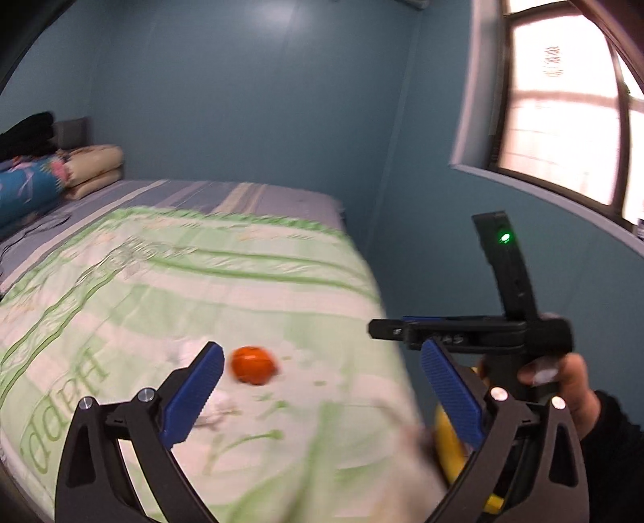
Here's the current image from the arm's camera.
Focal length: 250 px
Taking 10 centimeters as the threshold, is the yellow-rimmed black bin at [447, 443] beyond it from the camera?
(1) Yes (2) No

1

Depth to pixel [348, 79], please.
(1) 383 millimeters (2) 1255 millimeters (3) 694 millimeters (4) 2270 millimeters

2

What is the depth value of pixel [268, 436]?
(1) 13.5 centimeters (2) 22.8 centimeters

2

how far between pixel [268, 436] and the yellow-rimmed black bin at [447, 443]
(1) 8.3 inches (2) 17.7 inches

1

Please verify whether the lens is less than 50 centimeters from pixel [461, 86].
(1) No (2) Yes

1

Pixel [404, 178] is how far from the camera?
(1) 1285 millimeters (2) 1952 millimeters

1

